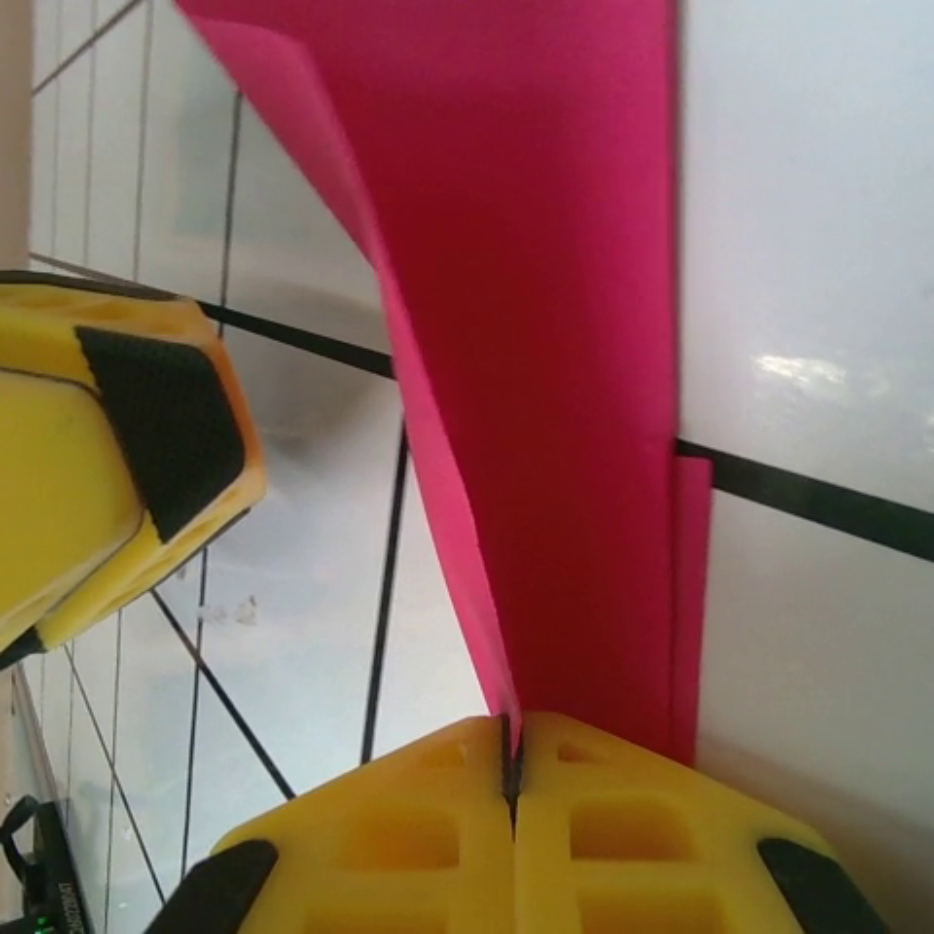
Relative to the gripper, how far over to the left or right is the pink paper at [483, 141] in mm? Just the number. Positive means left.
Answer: 4
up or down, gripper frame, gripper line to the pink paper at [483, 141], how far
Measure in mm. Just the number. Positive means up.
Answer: 67
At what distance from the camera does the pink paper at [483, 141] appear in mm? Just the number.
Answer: 94
